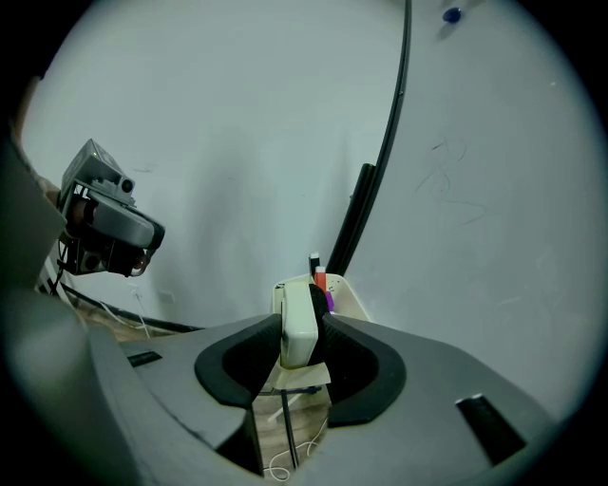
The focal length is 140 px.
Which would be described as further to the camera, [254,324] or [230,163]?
[230,163]

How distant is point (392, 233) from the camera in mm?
138

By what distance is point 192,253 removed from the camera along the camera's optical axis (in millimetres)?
587

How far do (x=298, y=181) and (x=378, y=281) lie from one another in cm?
54.3

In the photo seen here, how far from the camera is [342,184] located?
635 mm

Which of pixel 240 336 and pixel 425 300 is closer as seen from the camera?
pixel 240 336

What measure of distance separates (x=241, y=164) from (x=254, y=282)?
57.5 centimetres

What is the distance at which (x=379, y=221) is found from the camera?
0.16 metres

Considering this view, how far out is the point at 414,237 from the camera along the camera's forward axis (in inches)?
4.38

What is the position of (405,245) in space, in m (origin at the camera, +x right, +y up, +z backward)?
(0.096, -0.003, -0.120)

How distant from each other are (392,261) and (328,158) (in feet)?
1.92

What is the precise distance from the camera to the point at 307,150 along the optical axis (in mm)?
537

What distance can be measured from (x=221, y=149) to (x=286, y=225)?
1.374ft

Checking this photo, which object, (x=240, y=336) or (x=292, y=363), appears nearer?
(x=240, y=336)

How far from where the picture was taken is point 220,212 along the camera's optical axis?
55.2 centimetres

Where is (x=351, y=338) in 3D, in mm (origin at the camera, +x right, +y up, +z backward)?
(26, -55, -70)

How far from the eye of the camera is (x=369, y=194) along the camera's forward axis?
0.591 feet
